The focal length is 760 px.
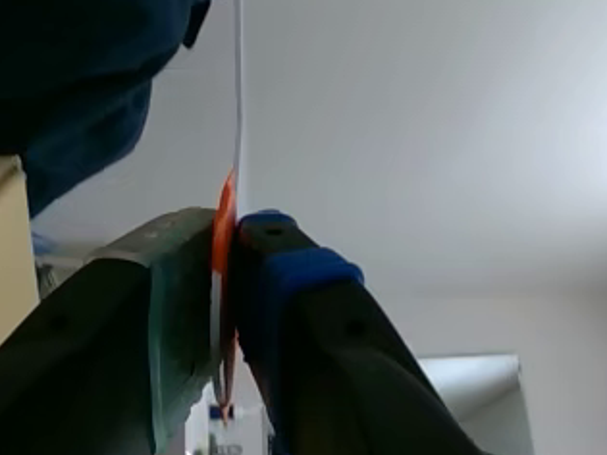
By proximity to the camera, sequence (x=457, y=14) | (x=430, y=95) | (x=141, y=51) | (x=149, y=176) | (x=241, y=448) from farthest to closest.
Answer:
(x=241, y=448) > (x=149, y=176) > (x=430, y=95) > (x=457, y=14) > (x=141, y=51)

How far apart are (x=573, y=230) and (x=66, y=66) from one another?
5.987 feet

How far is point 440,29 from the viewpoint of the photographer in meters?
1.337

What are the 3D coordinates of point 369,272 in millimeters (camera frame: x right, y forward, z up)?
(206, 2383, -142)

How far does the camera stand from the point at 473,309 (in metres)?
2.610

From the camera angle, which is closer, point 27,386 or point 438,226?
point 27,386

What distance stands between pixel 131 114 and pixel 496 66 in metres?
0.963

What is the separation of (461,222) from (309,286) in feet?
6.592

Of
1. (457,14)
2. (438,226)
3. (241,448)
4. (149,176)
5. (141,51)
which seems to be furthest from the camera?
(241,448)

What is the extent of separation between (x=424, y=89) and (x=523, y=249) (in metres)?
0.901

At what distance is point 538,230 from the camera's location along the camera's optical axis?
2106 mm

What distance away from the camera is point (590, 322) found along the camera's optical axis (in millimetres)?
2573

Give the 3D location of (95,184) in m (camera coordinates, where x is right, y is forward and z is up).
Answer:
(-0.506, 1.832, 0.106)

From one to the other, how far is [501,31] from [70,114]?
38.20 inches

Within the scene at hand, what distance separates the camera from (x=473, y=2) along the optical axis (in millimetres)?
1274

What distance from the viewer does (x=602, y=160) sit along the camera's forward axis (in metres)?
1.766

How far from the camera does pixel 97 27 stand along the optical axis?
20.73 inches

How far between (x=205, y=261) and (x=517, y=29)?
1335 millimetres

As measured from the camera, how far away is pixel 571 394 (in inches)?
98.44

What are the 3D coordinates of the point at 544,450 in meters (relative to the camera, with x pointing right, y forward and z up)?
(0.781, 2.449, -0.722)

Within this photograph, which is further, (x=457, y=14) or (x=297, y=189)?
(x=297, y=189)

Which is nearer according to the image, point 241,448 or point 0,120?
point 0,120

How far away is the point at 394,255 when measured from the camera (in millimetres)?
2258
